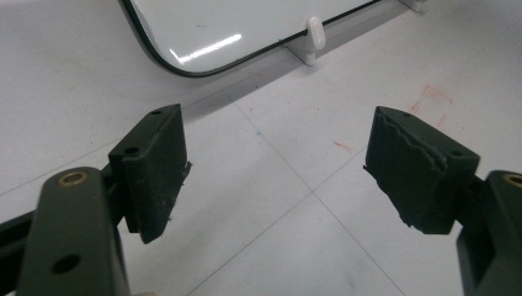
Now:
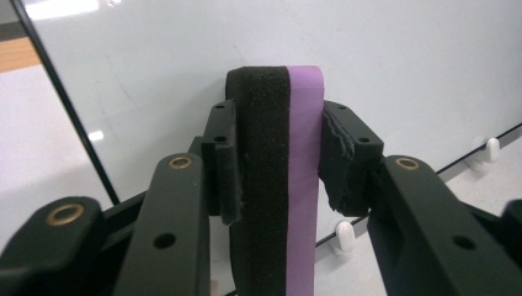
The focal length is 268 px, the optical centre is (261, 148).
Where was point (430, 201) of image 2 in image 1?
on the gripper
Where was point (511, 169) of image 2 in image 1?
[443, 11]
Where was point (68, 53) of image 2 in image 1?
out of view
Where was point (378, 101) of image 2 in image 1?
out of view
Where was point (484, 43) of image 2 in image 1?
out of view
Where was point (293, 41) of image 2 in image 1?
out of view
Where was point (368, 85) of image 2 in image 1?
out of view
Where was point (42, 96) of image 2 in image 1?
out of view
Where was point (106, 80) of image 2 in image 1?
out of view
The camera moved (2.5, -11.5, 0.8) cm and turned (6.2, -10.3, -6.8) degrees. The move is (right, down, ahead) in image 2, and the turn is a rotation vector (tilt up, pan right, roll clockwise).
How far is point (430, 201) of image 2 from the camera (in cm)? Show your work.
In image 1: it moves with the camera, so can't triangulate
Estimated depth ≈ 6.4 cm
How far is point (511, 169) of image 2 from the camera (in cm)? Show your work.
In image 1: (443, 11)
Lens distortion: small
Without the rotation = (443, 11) rotated by (-6.2, 10.3, 6.8) degrees = (528, 55)
Parallax in y = 55 - 169 = -114 px
Pixels from centre = 55 - 148 = -93 px
Depth = (focal length * move down - pixels from centre * move ahead) / parallax = (268 * (-11.5) - (-93) * 0.8) / (-114) = (-3082 - (-74.4)) / (-114) = -3007.6 / (-114) = 26.4 cm
